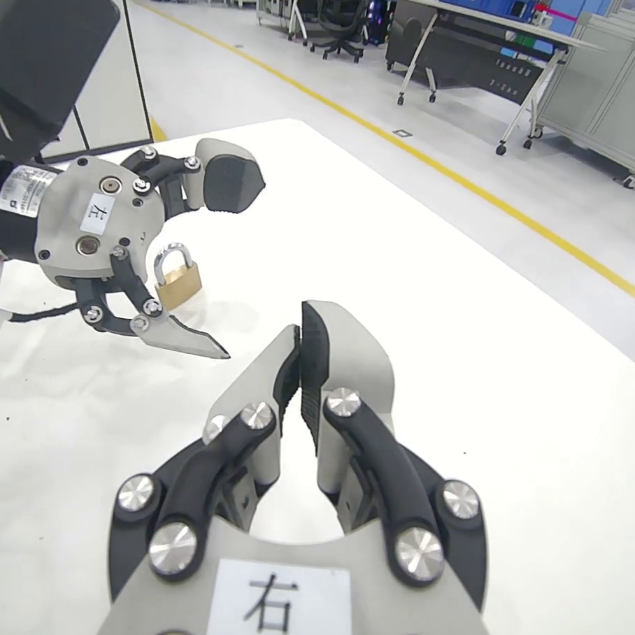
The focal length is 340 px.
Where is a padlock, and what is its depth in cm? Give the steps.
Pixel: (181, 284)
Edge pixels: (156, 283), (196, 263)
Size in the image = sqrt((196 - 156)**2 + (283 - 263)**2) = 45 px
Real size ~ 4.1 cm
Depth = focal length * real size / size in the image = 340 * 4.1 / 45 = 31.0 cm
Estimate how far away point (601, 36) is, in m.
2.007
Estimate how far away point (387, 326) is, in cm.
31.4
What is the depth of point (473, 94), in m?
3.261
